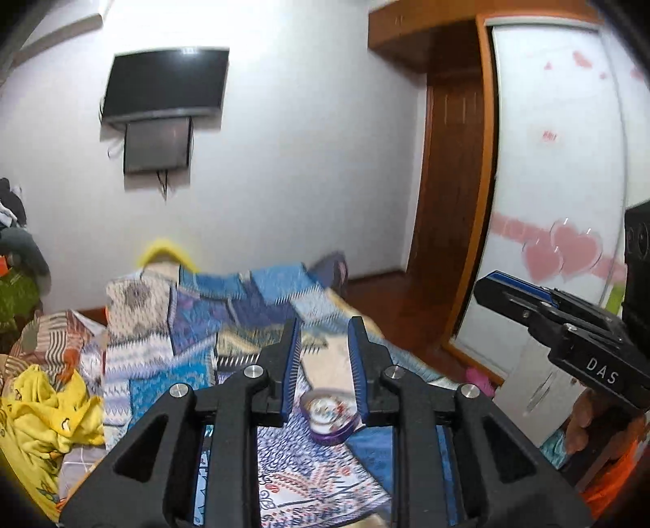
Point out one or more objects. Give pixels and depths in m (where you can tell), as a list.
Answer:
- yellow garment [44,414]
- purple-rimmed jewelry box [331,420]: 0.322 m
- patterned blue bedspread [228,317]: 0.711 m
- wall TV [164,87]: 0.886 m

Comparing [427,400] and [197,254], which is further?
[197,254]

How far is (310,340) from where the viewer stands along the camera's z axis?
1.739ft

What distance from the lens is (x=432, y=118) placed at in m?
1.82

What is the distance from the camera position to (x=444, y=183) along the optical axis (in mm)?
1866

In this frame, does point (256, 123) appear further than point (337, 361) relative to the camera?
Yes

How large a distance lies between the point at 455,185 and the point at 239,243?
5.585 ft

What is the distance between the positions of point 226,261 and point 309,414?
53.61 inches

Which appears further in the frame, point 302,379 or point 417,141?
point 417,141

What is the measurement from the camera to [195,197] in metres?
1.29

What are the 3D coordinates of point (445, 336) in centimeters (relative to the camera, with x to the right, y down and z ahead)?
(71.7, 44.9, 133.0)

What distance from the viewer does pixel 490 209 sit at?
104.1cm

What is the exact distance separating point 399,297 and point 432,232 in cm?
63.8

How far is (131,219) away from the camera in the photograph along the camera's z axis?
3.631ft

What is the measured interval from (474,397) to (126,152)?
5.028 feet

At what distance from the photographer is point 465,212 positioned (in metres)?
1.73

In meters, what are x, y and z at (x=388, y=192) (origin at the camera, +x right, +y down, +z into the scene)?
(0.541, -0.601, 2.053)

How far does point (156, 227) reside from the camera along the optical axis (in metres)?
1.21
